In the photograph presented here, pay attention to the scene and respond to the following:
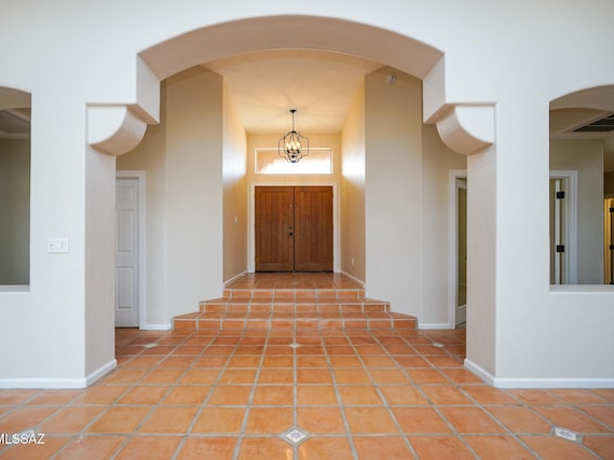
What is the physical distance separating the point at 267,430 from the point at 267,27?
2.97m

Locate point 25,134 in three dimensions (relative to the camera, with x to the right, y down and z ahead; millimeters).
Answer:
(-4201, -1432, 5314)

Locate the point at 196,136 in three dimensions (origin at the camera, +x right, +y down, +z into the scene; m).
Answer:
(-1.50, -1.28, 4.92)

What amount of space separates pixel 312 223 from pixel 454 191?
141 inches

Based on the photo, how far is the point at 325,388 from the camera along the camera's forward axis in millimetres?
2842

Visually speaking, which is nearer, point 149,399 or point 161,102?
point 149,399

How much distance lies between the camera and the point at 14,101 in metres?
3.14

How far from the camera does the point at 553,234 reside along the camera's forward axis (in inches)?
219

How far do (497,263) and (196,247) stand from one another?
11.7ft

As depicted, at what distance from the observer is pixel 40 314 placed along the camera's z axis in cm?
281

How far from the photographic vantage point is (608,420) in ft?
7.99

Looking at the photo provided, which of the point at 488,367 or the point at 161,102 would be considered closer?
the point at 488,367

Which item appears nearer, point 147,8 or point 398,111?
point 147,8

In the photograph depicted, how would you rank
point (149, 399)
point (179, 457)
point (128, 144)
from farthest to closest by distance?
point (128, 144), point (149, 399), point (179, 457)

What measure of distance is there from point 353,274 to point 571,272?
3.18 meters

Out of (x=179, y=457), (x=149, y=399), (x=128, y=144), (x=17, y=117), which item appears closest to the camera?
(x=179, y=457)

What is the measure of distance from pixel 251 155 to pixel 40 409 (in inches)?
239

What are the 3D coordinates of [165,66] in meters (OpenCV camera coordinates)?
(-1.24, -1.43, 3.15)

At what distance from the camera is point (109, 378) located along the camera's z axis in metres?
3.01

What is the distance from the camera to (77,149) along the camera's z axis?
2.84 m

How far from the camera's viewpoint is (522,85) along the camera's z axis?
116 inches

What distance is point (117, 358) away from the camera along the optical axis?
353 centimetres

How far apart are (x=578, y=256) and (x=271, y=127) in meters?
5.61
